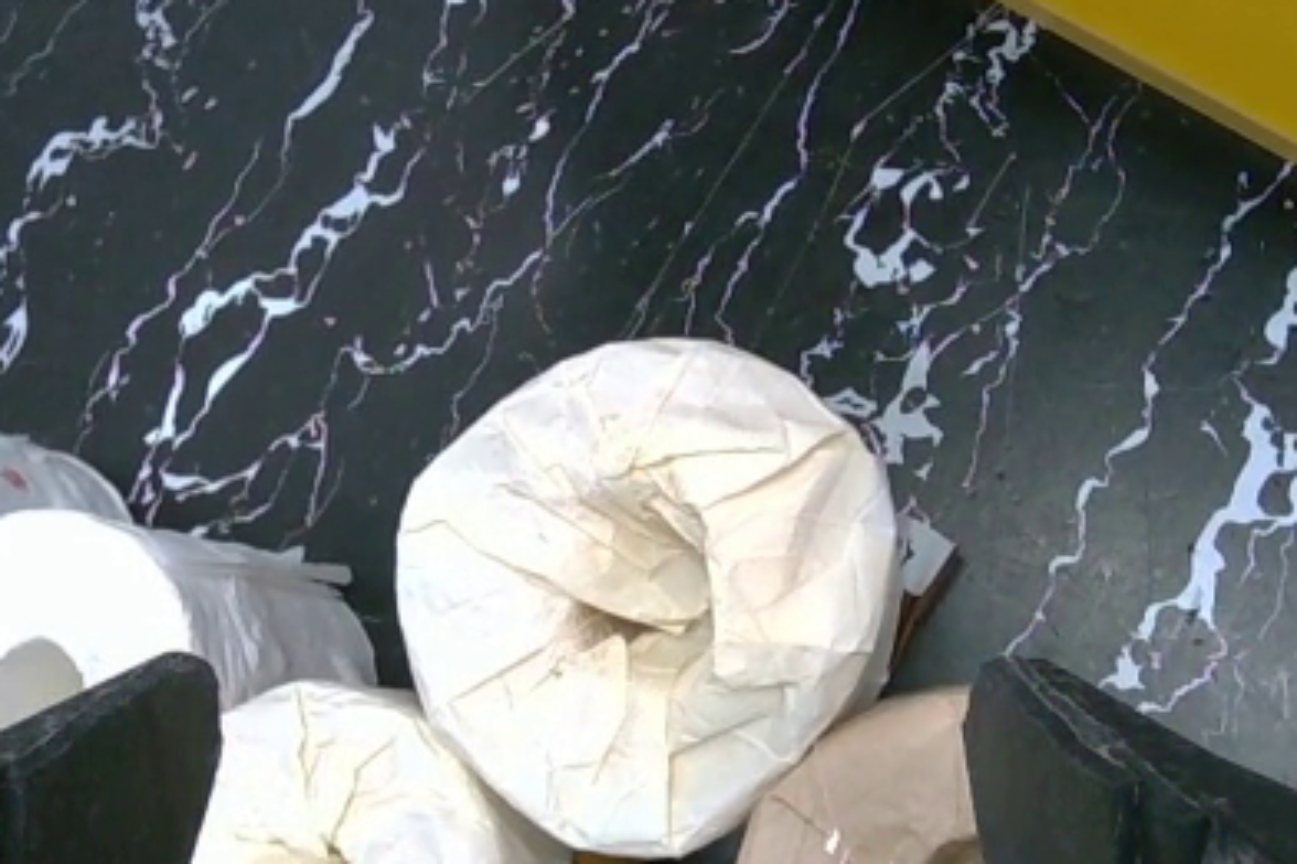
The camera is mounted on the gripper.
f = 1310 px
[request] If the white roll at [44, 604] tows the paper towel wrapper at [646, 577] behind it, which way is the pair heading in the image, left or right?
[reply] Left
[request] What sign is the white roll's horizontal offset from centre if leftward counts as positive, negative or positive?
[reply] Positive
